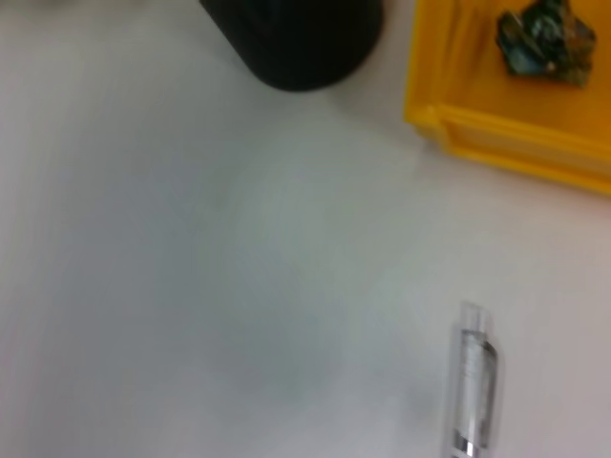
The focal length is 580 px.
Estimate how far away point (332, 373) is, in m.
0.270
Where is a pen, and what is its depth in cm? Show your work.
Position in the image: (474, 382)
Opposite edges: (459, 380), (495, 383)
Size in pixels = sqrt((495 - 459)^2 + (383 - 380)^2) = 36 px
Physical size: about 1.5 cm
Distance = focal length * physical size / size in pixels = 580 * 1.5 / 36 = 24.2 cm
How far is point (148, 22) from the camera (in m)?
0.331
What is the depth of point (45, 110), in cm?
33.7
